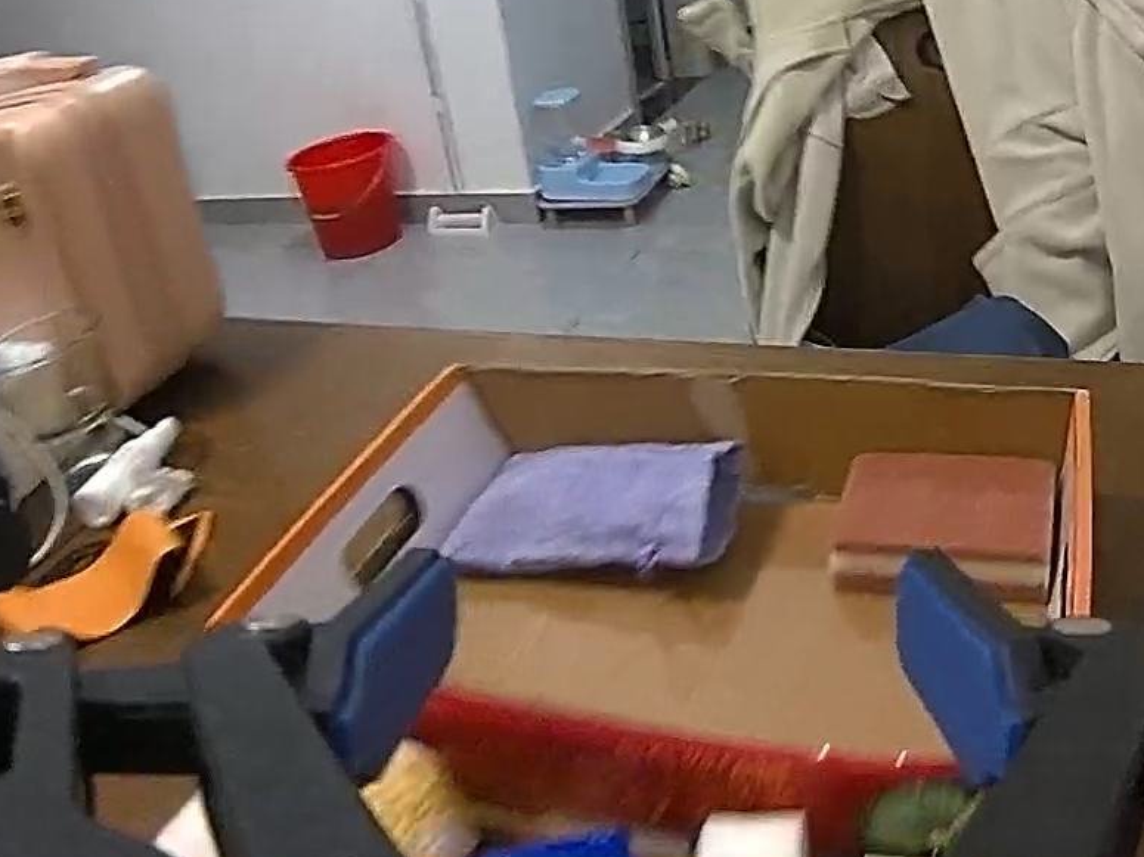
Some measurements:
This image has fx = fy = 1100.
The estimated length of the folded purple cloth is 14 cm.
